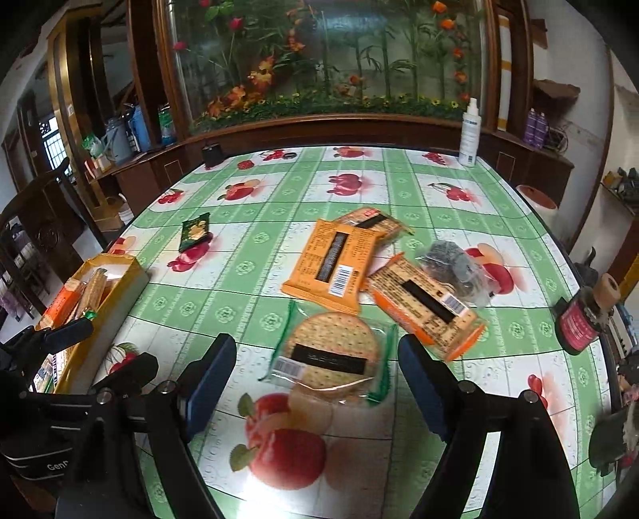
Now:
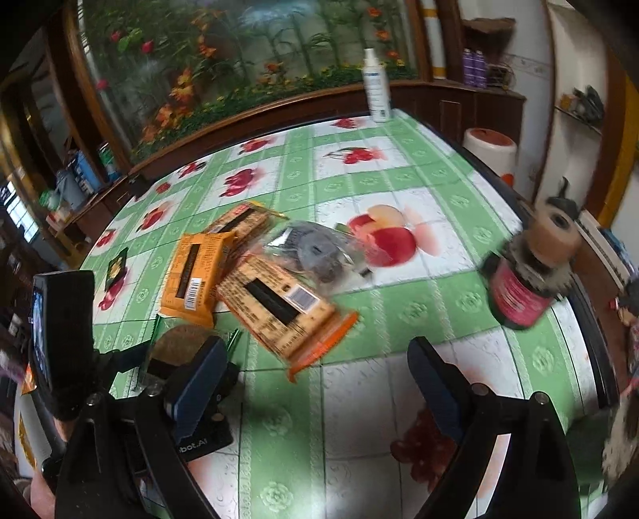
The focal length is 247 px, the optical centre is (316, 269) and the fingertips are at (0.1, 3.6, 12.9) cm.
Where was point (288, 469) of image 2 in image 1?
[437, 448]
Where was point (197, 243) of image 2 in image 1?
[343, 232]
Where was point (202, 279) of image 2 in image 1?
[354, 268]
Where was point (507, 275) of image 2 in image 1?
[575, 312]
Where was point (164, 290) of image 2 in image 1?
[292, 269]
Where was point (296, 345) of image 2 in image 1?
[454, 341]
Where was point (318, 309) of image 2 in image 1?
[467, 315]
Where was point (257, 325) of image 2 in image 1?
[421, 320]
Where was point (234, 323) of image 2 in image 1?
[382, 317]
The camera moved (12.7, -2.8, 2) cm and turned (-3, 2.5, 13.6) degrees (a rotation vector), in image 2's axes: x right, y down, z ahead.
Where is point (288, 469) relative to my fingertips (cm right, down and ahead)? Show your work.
Match in image 1: (437, 448)
Lens distortion: too large to triangulate
Depth by eye ≈ 11.6 cm
Right of the camera ≈ -1.8 cm
Down from the camera ≈ 12.5 cm
Offset = (right, down, depth) − fingertips = (-1.8, 12.5, 11.6) − (0.1, 3.6, 12.9) = (-1.9, 8.9, -1.3) cm
Between the fingers? no
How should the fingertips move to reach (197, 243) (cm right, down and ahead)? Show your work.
Match in image 1: (343, 232)
Lens distortion: too large to triangulate
Depth by eye ≈ 22.9 cm
Right of the camera ≈ -12.2 cm
Down from the camera ≈ -2.7 cm
Offset = (right, down, depth) − fingertips = (-12.2, -2.7, 22.9) − (0.1, 3.6, 12.9) = (-12.3, -6.3, 10.0) cm
Between the fingers? no
